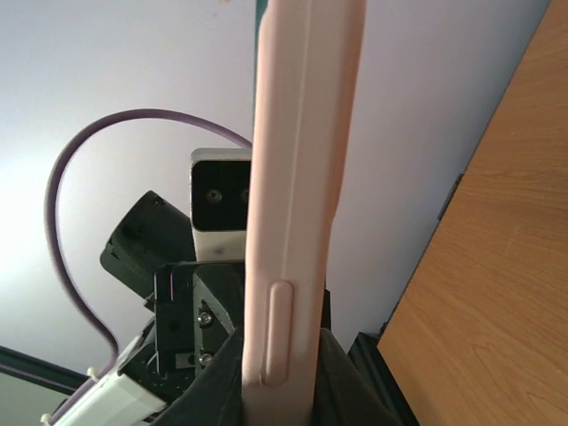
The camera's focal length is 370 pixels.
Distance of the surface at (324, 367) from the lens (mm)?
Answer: 72 millimetres
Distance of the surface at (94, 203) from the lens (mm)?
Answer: 635 millimetres
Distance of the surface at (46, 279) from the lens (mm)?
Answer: 647 millimetres
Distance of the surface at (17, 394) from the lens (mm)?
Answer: 697 millimetres
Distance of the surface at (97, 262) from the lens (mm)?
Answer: 656 millimetres
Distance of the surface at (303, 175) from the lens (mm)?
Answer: 48 millimetres
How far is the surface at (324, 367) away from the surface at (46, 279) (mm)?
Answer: 723 millimetres
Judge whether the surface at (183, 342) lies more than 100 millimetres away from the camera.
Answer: yes
